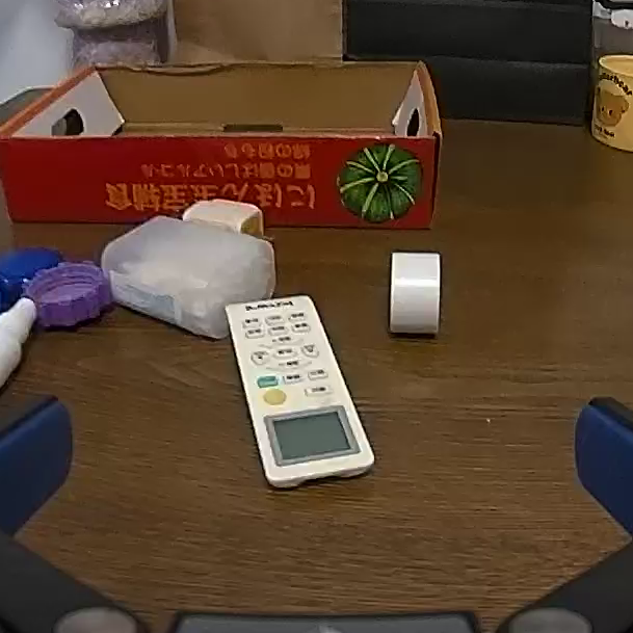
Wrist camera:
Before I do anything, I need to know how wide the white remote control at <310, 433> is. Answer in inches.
about 1.8 inches

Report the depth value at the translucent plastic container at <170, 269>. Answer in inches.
about 16.6 inches

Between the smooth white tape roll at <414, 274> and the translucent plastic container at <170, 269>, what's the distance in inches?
about 5.2 inches

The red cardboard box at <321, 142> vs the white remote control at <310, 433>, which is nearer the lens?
the white remote control

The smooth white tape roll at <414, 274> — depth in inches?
about 15.9 inches

